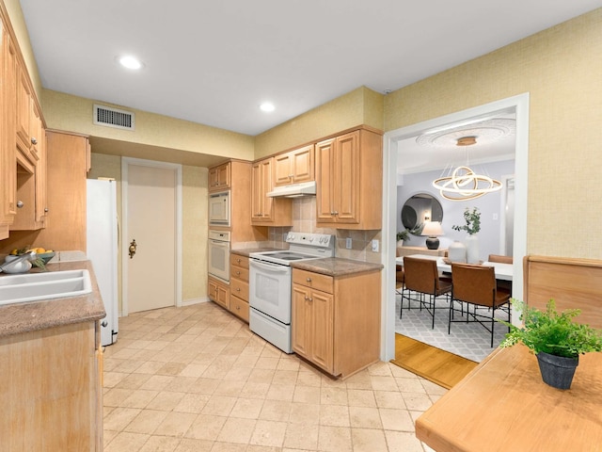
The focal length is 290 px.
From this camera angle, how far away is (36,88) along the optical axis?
2.18 meters

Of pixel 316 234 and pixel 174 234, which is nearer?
pixel 316 234

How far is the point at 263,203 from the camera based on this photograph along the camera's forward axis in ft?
12.2

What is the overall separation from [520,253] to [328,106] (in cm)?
203

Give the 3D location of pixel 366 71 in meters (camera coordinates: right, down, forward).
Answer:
(0.52, -1.23, 2.28)

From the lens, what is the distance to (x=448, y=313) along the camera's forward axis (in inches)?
163

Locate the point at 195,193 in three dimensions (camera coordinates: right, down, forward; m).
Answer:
(-1.61, -0.49, 4.34)

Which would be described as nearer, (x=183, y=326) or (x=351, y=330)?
(x=351, y=330)

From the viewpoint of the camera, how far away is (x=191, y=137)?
3461 millimetres

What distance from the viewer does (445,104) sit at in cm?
224

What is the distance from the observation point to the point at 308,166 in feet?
9.96

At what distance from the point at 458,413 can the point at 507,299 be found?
3045 millimetres

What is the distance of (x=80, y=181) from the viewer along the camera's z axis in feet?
9.20

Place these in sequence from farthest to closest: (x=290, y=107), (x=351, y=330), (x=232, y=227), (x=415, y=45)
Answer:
1. (x=232, y=227)
2. (x=290, y=107)
3. (x=351, y=330)
4. (x=415, y=45)

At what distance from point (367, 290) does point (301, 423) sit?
114 centimetres

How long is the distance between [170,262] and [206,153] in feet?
5.62

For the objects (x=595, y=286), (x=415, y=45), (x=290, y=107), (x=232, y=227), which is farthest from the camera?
(x=232, y=227)

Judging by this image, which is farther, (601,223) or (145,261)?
(145,261)

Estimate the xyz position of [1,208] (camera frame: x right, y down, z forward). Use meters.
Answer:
(-1.27, -0.07, 1.21)

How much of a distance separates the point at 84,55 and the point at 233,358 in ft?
9.01

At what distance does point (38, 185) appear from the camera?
2.23m

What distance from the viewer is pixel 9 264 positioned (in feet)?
6.35

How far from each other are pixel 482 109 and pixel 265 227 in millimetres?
2986
